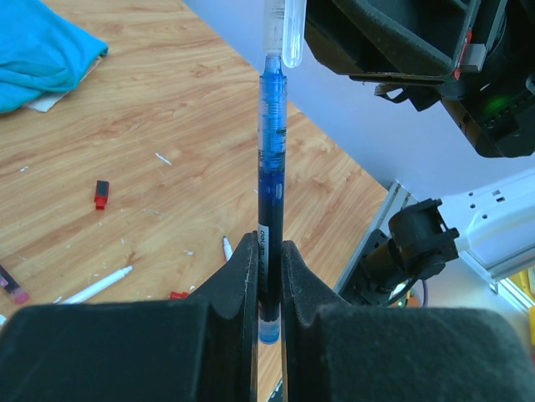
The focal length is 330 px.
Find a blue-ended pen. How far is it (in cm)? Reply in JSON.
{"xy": [272, 102], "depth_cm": 10.2}
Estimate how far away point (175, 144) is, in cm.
47.3
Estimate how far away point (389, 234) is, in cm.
61.3
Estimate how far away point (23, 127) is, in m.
0.369
